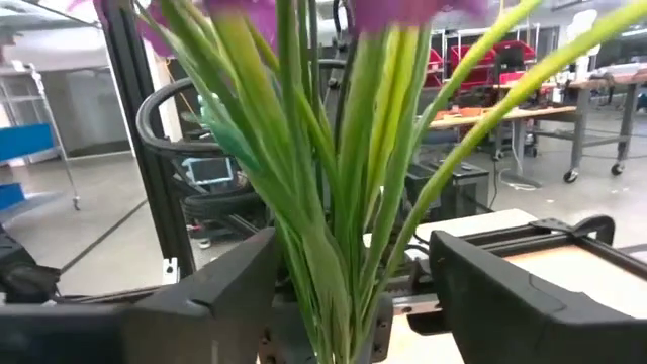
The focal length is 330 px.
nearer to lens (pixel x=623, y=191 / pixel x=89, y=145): Pixel x=623, y=191
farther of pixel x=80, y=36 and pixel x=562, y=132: Pixel x=80, y=36
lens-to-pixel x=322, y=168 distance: 0.3 ft
